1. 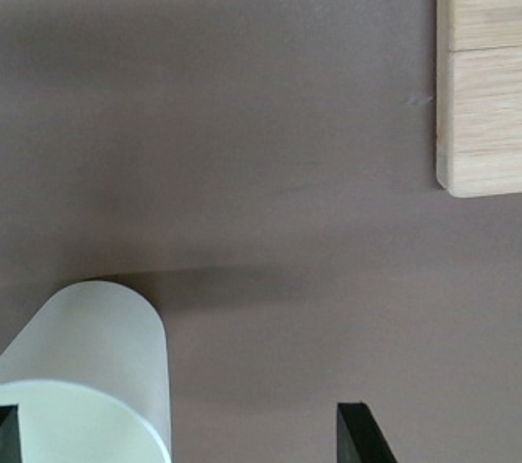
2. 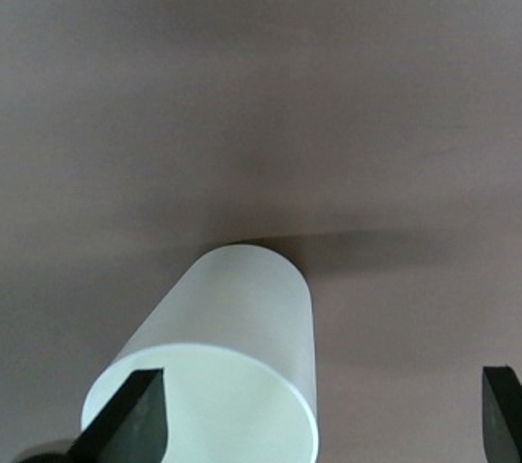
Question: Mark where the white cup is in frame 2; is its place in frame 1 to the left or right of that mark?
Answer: Left

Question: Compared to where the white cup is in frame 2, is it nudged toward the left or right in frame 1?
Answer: Left

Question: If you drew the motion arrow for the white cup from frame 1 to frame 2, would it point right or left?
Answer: Right

